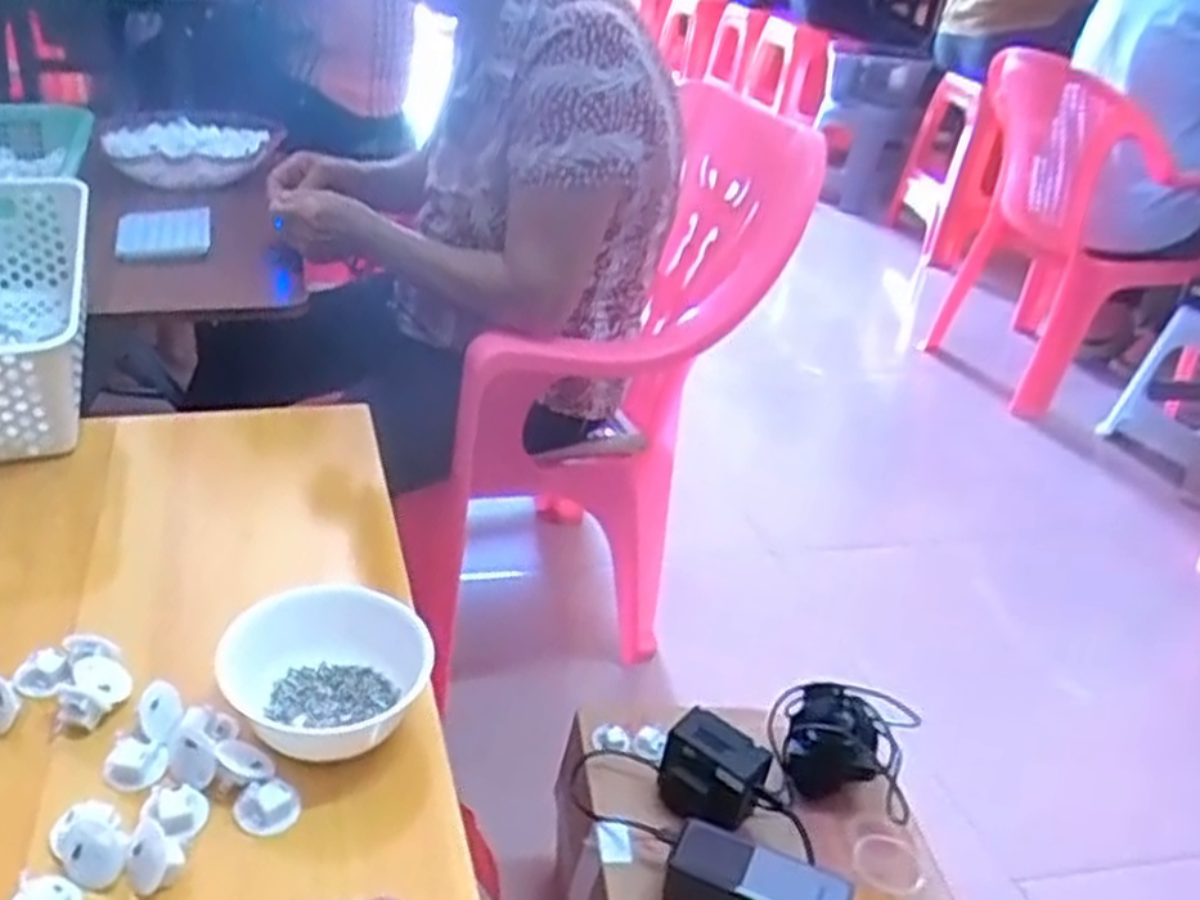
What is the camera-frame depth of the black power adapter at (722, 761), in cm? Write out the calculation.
Opposite edges: (723, 719), (680, 817)
True size across the line of sight ≈ 9.0 cm
Apparent size = sqrt((723 - 680)^2 + (817 - 719)^2) = 107 px
Focal length ≈ 1030 px
Depth = focal length * true size / apparent size = 1030 * 9.0 / 107 = 86.6 cm
